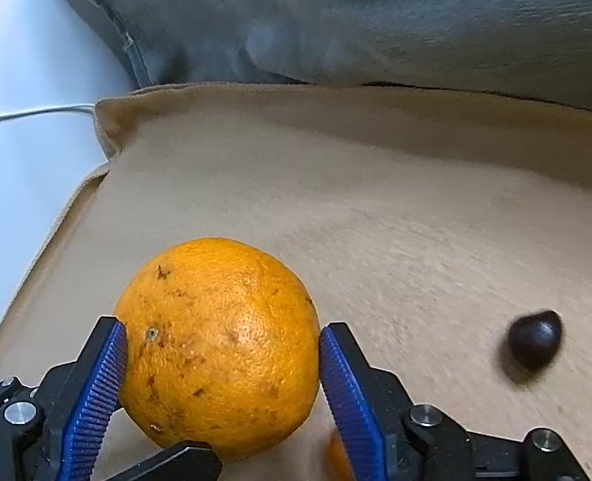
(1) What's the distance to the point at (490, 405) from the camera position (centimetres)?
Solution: 14.8 centimetres
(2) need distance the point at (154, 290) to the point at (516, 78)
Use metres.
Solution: 0.161 metres
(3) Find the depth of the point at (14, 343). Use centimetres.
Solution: 29.4 centimetres
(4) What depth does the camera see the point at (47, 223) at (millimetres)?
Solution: 318 millimetres
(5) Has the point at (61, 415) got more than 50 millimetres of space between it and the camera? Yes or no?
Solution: yes
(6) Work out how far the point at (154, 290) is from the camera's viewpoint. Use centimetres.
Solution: 11.8 centimetres
